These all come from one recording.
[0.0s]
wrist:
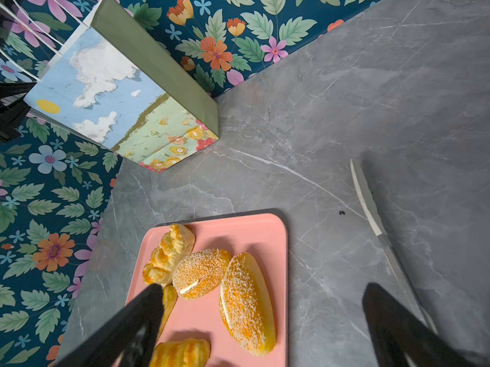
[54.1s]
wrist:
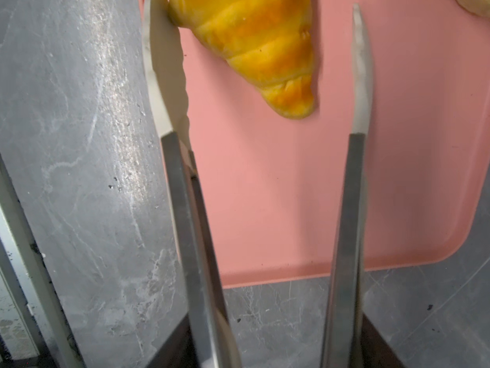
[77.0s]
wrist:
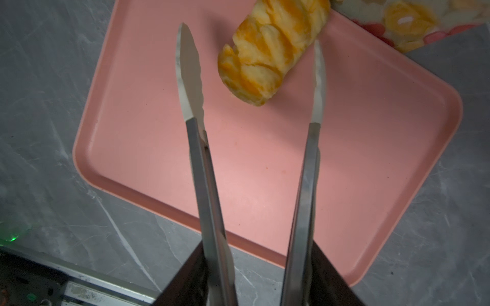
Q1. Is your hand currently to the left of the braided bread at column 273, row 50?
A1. yep

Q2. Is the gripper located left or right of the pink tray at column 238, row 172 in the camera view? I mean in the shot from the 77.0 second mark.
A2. right

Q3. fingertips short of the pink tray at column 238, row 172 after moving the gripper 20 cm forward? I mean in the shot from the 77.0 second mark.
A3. nope

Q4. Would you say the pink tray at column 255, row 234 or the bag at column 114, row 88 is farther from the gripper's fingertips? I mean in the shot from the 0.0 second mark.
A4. the bag

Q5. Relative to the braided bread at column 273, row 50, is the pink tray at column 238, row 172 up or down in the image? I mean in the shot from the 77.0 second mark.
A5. down

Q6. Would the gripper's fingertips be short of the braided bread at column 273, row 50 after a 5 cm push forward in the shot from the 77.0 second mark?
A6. yep

